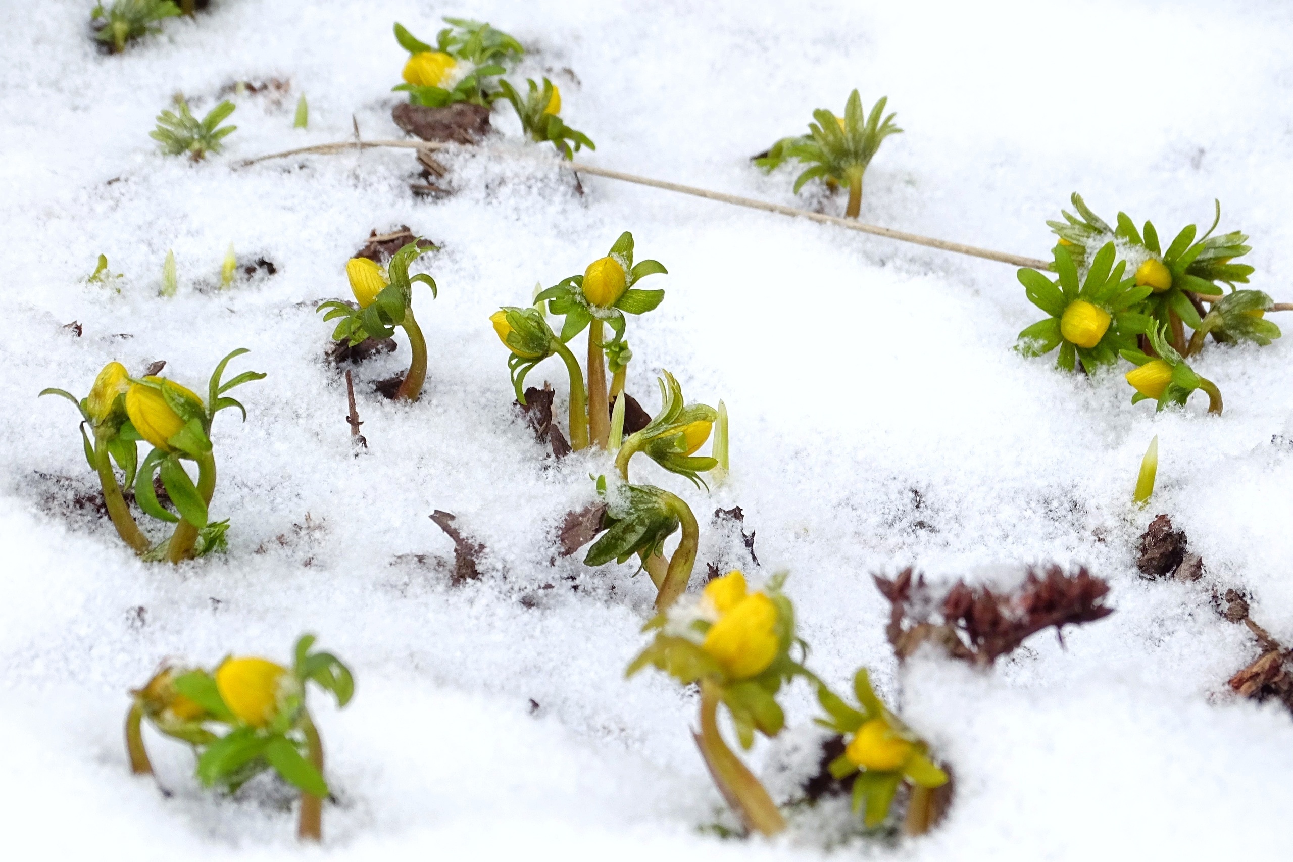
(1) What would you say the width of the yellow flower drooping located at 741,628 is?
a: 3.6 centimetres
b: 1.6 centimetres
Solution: b: 1.6 centimetres
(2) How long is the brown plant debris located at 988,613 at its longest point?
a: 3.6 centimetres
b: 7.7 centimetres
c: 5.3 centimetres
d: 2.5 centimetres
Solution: c: 5.3 centimetres
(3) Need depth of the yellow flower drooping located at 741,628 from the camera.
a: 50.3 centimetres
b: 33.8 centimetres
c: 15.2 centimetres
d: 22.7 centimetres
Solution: b: 33.8 centimetres
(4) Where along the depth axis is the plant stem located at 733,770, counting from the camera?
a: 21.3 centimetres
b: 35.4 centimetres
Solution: b: 35.4 centimetres
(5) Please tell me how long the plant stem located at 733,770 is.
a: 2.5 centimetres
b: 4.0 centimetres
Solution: b: 4.0 centimetres
